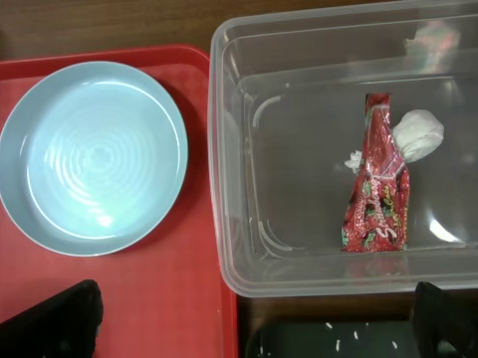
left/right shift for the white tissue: Right 13.4 cm
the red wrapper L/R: Right
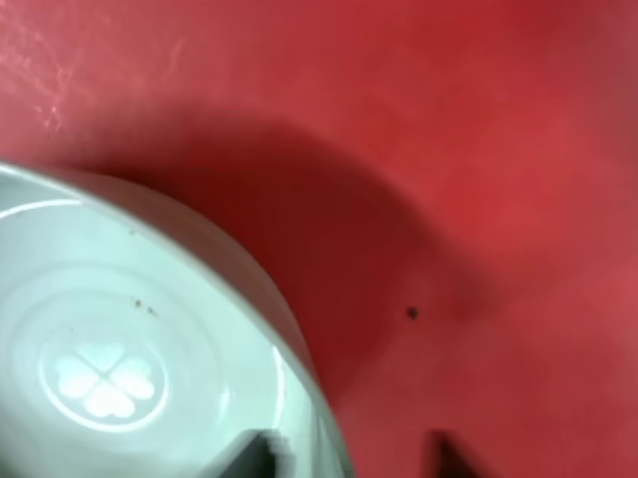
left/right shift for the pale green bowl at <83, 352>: Left 6.3 cm
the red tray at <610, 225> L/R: Right
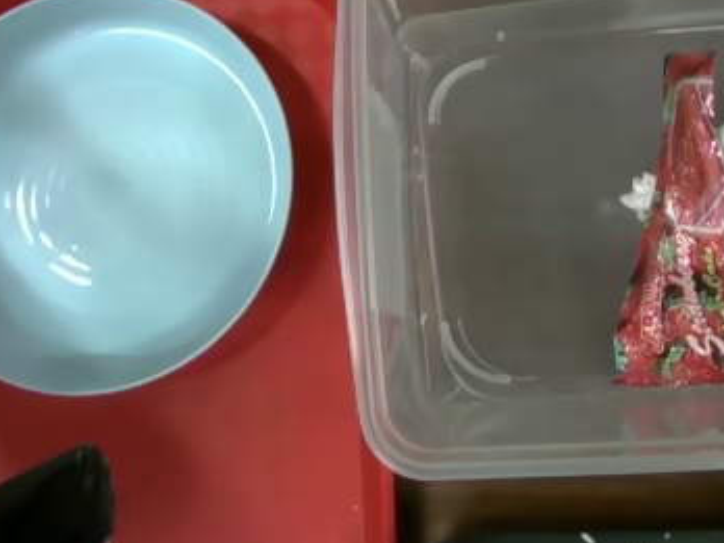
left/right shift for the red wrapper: Right 10.0 cm
